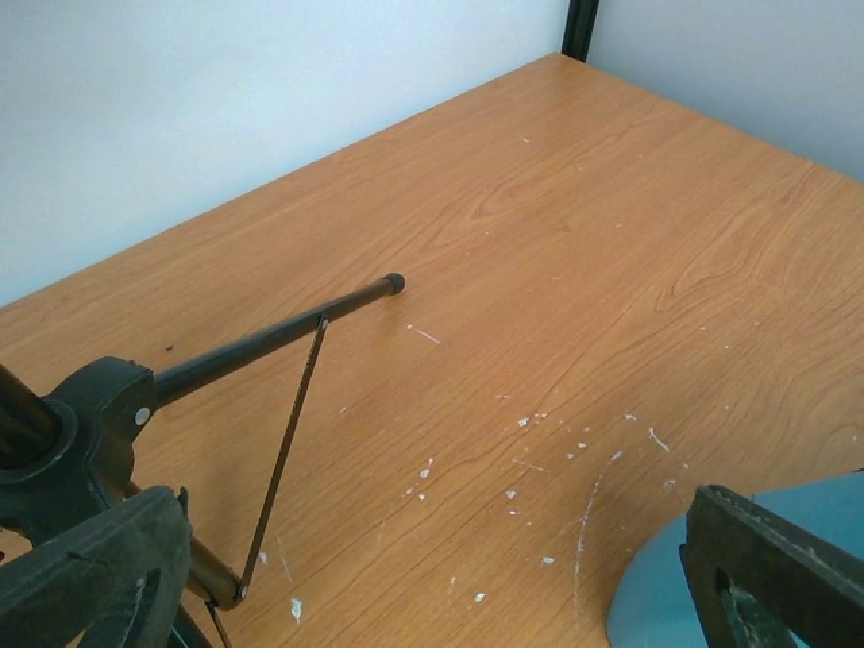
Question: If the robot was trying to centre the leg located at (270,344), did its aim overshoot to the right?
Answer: yes

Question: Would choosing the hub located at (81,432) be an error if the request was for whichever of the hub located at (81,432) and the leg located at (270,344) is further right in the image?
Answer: yes

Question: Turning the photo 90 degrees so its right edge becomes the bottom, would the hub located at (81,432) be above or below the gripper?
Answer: above

